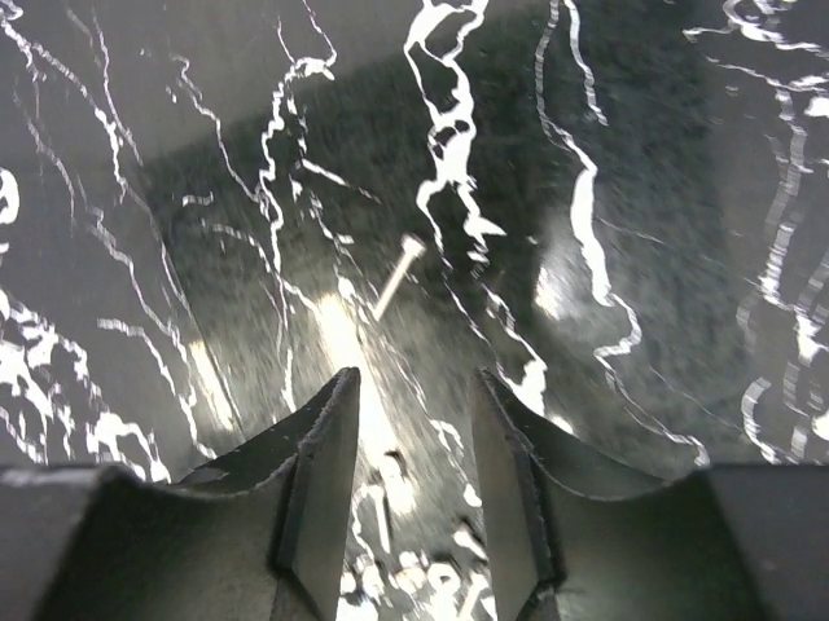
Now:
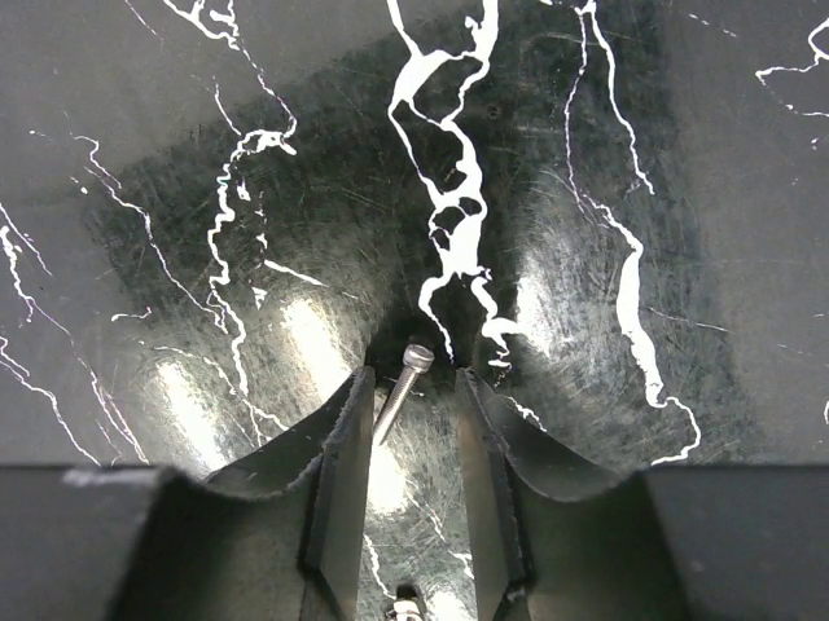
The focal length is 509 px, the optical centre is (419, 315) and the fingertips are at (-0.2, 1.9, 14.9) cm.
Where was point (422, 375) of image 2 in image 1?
[416, 261]
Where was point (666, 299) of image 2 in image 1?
[613, 212]
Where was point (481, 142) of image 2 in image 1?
[474, 77]
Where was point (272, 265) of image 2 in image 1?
[308, 166]
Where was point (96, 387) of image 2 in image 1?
[165, 259]
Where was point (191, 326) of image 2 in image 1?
[242, 212]
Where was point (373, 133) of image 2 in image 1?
[392, 65]
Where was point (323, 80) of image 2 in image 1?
[357, 22]
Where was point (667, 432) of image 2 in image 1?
[612, 328]
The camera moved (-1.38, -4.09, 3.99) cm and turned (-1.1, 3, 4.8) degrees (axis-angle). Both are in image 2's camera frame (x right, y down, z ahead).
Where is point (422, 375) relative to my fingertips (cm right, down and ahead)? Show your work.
Match in image 1: (416, 261)
Lens distortion: small
With the camera's turn undone = (416, 261) rotated by (1.1, -3, -4.8) degrees = (384, 253)
Disparity in y = 253 − 375 = -122 px
Pixels from centre = 253 − 315 = -62 px
Depth = (focal length × move down − pixels from centre × move ahead) / disparity = (509 × (-4.09) − (-62) × 3.99) / (-122) = (-2081.81 − (-247.38)) / (-122) = -1834.43 / (-122) = 15.0 cm
Right of the camera = (x − centre x) × depth / focal length = (422 − 419) × 15.0 / 509 = 0.1 cm
Down from the camera = (y − centre y) × depth / focal length = (375 − 315) × 15.0 / 509 = 1.8 cm
Offset = (right, down, depth) − fingertips = (0.1, 1.8, 15.0) − (-0.2, 1.9, 14.9) = (0.3, -0.1, 0.1) cm
Would the fingertips close on that exact spot? yes
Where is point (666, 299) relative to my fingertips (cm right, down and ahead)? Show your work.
Match in image 1: (613, 212)
Lens distortion: small
With the camera's turn undone = (613, 212) rotated by (1.1, -3, -4.8) degrees = (574, 189)
Disparity in y = 189 − 299 = -110 px
Pixels from centre = 189 − 315 = -126 px
Depth = (focal length × move down − pixels from centre × move ahead) / disparity = (509 × (-4.09) − (-126) × 3.99) / (-110) = (-2081.81 − (-502.74)) / (-110) = -1579.07 / (-110) = 14.4 cm
Right of the camera = (x − centre x) × depth / focal length = (666 − 419) × 14.4 / 509 = 7.0 cm
Down from the camera = (y − centre y) × depth / focal length = (299 − 315) × 14.4 / 509 = -0.5 cm
Offset = (right, down, depth) − fingertips = (7.0, -0.5, 14.4) − (-0.2, 1.9, 14.9) = (7.2, -2.4, -0.5) cm
Would the fingertips close on that exact spot? no
